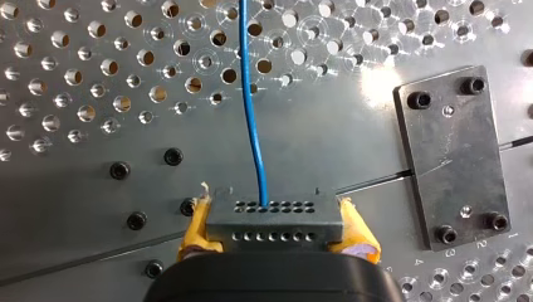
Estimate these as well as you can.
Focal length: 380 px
[request] Tell me the actual length of the bolted metal plate. Give it in millimeters. Roughly is fine.
[reply] ~100 mm
[request] Can you estimate how wide the bolted metal plate actually is? Give it in millimeters. Roughly is fine.
[reply] ~51 mm
